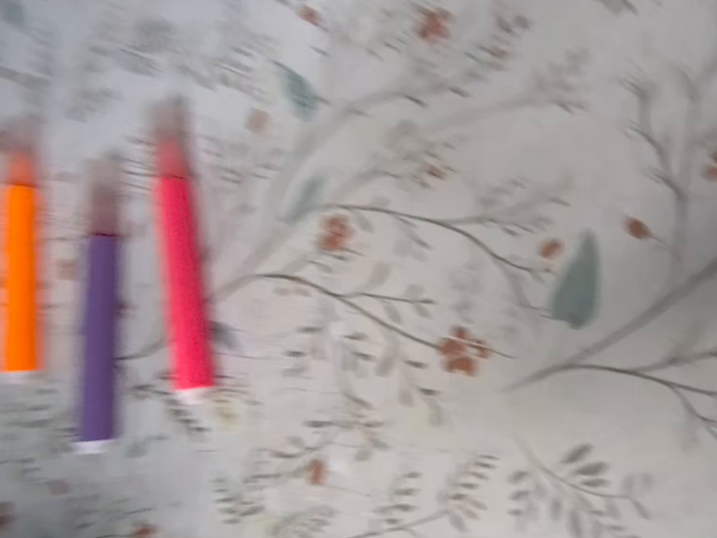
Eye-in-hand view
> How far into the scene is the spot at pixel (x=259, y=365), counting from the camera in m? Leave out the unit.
0.255
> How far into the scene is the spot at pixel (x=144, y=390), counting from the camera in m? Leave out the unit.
0.290
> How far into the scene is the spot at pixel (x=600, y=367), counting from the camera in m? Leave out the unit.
0.173
